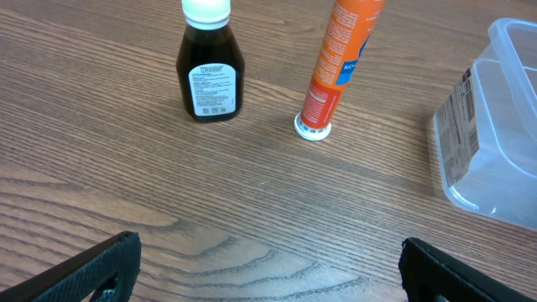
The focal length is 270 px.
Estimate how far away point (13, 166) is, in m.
0.20
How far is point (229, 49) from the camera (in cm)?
19.2
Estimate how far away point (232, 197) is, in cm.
20.9
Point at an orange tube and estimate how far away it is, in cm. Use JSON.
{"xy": [355, 13], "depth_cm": 15.3}
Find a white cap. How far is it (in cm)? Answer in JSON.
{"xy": [207, 13], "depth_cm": 16.7}
